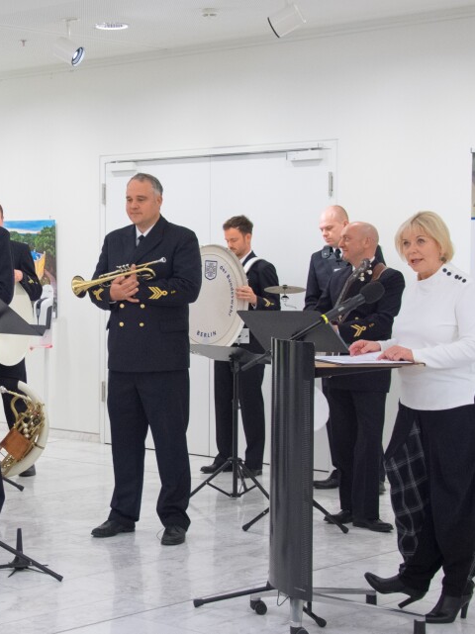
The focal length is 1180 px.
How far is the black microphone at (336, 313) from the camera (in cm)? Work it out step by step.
Edge pixels: (292, 335), (382, 287)
True size parallel to the image plane: about 34.7 cm
Apparent size = sqrt((382 - 292)^2 + (335 - 287)^2) = 102 px
Depth = focal length * true size / apparent size = 1180 * 34.7 / 102 = 401.4 cm
